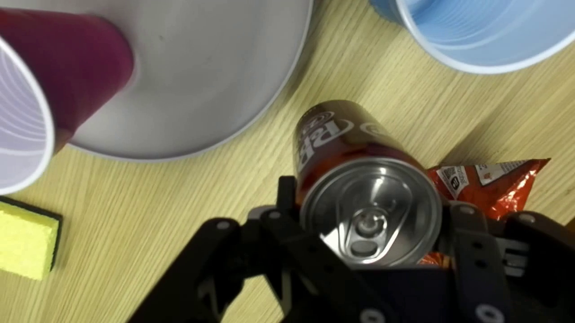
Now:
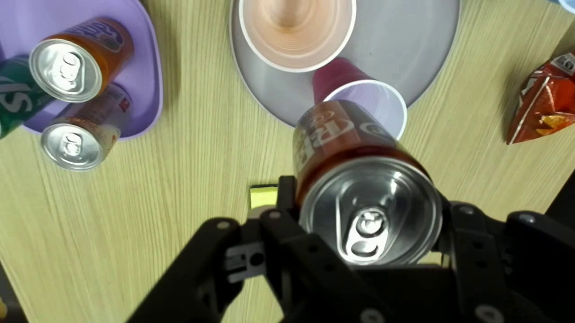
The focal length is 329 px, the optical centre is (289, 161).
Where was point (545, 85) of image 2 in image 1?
hidden
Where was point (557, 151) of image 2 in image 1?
hidden
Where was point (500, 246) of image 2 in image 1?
on the gripper
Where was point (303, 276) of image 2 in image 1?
on the gripper
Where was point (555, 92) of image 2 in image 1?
hidden
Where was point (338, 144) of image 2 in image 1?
moved
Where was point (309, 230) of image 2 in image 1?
moved
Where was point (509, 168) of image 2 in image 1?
hidden
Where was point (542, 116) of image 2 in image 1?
hidden
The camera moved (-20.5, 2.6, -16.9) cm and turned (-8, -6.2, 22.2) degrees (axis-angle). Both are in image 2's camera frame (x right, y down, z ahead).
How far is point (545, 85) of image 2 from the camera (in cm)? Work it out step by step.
Match in image 1: hidden, so can't triangulate
Depth by eye ≈ 42.1 cm
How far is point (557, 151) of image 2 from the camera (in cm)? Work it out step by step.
Match in image 1: hidden, so can't triangulate
Depth by eye ≈ 51.1 cm
